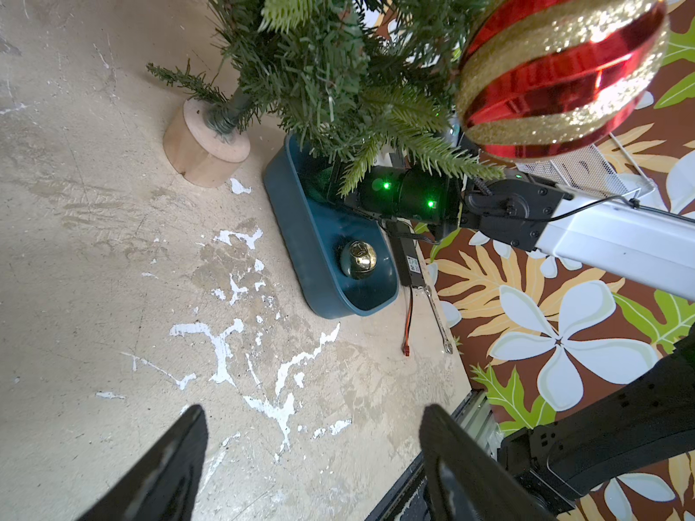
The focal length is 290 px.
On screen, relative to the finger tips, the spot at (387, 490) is lower.
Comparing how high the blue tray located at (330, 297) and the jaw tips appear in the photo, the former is higher.
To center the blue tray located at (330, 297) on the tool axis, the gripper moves 1.7 centimetres to the right and 10.3 centimetres down.
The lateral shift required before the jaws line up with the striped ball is 9.1 centimetres to the right.
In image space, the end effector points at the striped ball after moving up.
